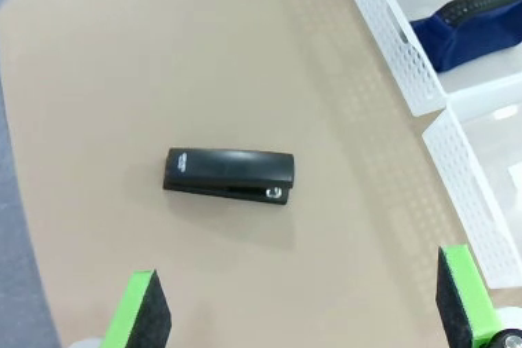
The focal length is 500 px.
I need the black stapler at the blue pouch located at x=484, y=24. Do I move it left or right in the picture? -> right
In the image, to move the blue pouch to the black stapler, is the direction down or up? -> down
